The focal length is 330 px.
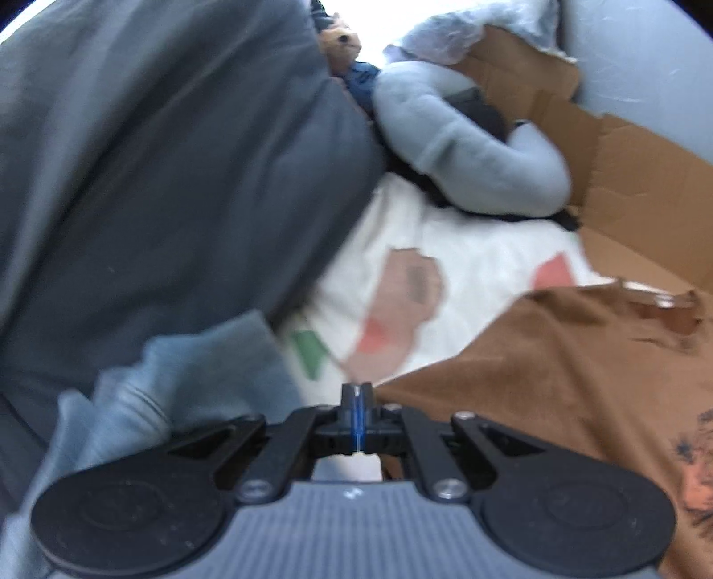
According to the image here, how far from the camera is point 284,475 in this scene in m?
0.064

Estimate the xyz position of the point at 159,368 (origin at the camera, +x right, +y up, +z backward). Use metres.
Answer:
(-0.100, -0.029, -0.150)

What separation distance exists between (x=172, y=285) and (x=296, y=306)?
0.484 ft

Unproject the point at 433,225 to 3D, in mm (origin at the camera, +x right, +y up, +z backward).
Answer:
(90, 96, -350)

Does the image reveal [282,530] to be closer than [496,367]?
Yes

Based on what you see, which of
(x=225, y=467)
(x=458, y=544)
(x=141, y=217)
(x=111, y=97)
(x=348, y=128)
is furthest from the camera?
(x=348, y=128)

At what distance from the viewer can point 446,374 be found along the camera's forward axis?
0.782 feet

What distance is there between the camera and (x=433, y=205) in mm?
383

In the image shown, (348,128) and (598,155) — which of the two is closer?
(348,128)

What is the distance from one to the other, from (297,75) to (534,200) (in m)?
0.290

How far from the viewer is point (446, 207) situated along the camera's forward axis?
38.6 centimetres

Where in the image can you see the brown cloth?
[556, 379]

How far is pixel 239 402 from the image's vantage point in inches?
8.66

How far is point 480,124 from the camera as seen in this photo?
347mm

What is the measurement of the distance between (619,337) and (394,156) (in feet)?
1.145

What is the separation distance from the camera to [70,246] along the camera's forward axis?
0.524ft

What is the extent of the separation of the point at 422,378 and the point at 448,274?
0.125 metres

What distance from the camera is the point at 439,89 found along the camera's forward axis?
0.341 metres
